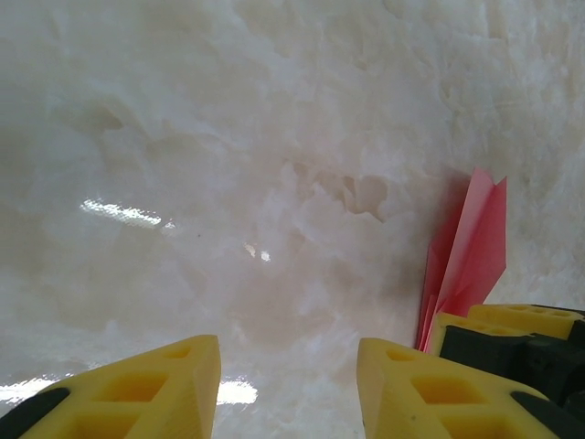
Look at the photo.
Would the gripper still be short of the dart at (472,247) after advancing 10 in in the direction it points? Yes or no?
no
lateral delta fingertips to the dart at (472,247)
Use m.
right: 0.147 m
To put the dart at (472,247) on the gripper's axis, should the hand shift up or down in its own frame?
down
